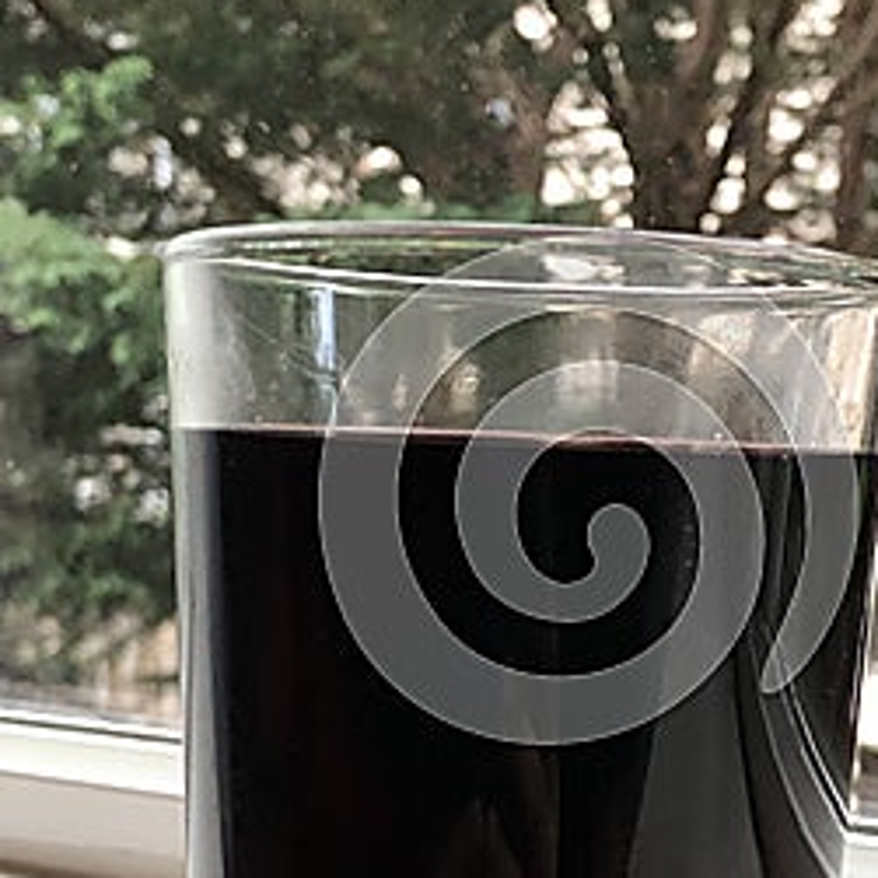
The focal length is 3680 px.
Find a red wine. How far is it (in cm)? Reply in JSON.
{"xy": [480, 827], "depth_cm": 38.9}
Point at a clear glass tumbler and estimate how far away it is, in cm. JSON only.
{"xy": [519, 715], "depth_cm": 38.8}
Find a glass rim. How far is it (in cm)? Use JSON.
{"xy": [505, 232], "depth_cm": 41.2}
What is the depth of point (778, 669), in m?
0.40
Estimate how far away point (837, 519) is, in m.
0.40
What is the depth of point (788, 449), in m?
0.40
